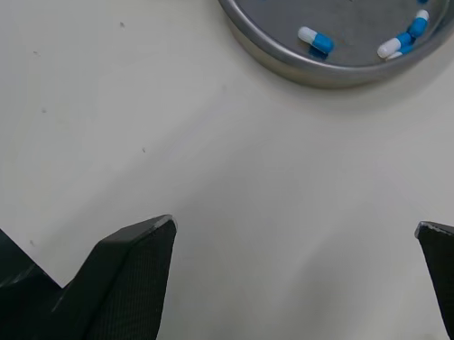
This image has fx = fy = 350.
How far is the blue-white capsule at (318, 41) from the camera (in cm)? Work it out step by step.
Actual size ≈ 2.1 cm
Opposite edges: (298, 31), (333, 48)
Size in pixels = √((333 - 298)² + (48 - 31)²) = 39 px
Distance from the camera = focal length × actual size / size in pixels = 350 × 2.1 / 39 = 18.8 cm
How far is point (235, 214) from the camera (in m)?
0.159
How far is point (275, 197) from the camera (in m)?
0.164
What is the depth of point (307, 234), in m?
0.162
